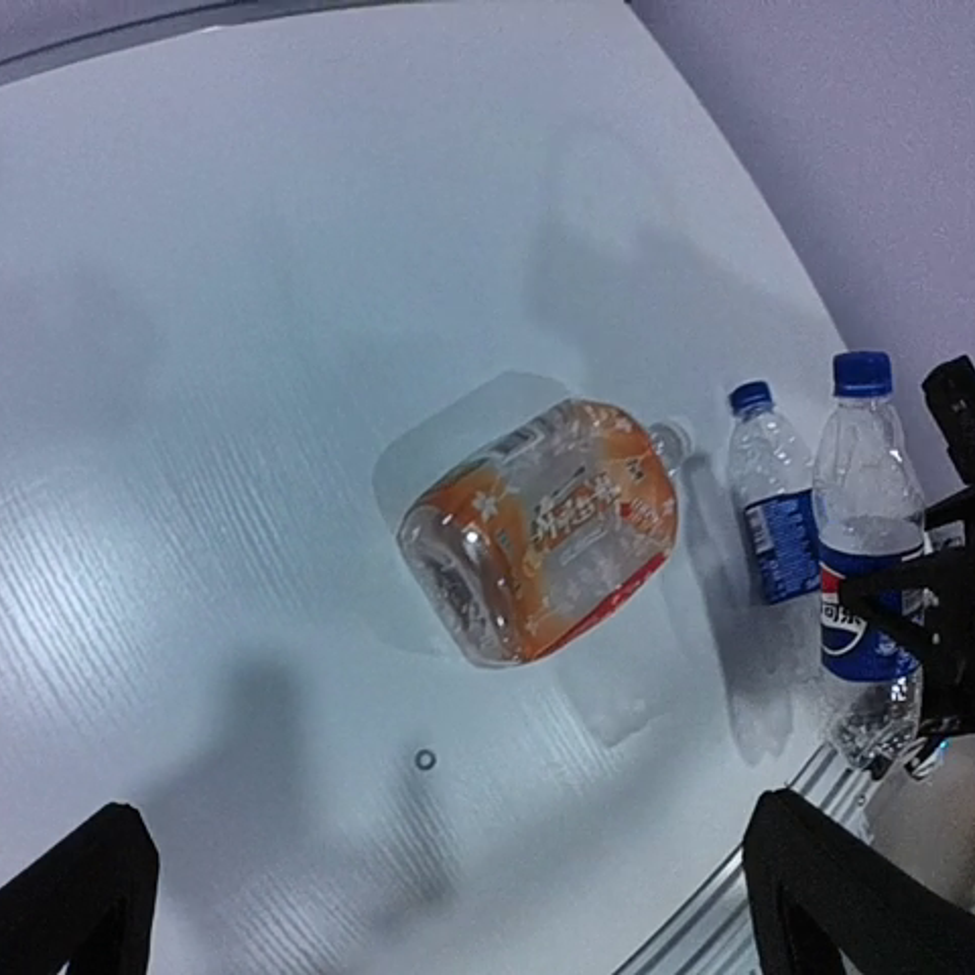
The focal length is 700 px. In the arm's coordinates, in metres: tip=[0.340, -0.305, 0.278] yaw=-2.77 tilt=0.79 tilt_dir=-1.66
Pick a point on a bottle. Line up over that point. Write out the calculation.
Bottle: pixel (868, 488)
Spot straight below the gripper: (209, 696)
Offset right in the image ~ 0.303 m
Offset up in the image ~ 0.098 m
Image right, in the arm's axes = (cos(yaw), sin(yaw)) = (cos(-2.77), sin(-2.77)) = (-0.932, -0.363)
Image up, in the arm's axes = (-sin(yaw), cos(yaw)) = (0.363, -0.932)
Move = offset right * image right + offset up * image up = 0.303 * (-0.932, -0.363) + 0.098 * (0.363, -0.932) = (-0.247, -0.201) m
New position = tip + move = (0.340, -0.305) + (-0.247, -0.201) = (0.093, -0.506) m
Distance to move = sqrt((-0.247)**2 + (-0.201)**2) = 0.318 m
Lined up already (within 0.02 m)? 0.318 >= 0.02, so no
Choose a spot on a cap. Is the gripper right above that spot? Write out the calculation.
Cap: pixel (864, 374)
Spot straight below the gripper: (209, 696)
Offset right in the image ~ 0.300 m
Offset up in the image ~ 0.158 m
Image right, in the arm's axes = (cos(yaw), sin(yaw)) = (cos(-2.77), sin(-2.77)) = (-0.932, -0.363)
Image up, in the arm's axes = (-sin(yaw), cos(yaw)) = (0.363, -0.932)
Move = offset right * image right + offset up * image up = 0.300 * (-0.932, -0.363) + 0.158 * (0.363, -0.932) = (-0.222, -0.256) m
New position = tip + move = (0.340, -0.305) + (-0.222, -0.256) = (0.118, -0.561) m
Distance to move = sqrt((-0.222)**2 + (-0.256)**2) = 0.339 m
Lined up (within 0.02 m)? 0.339 >= 0.02, so no
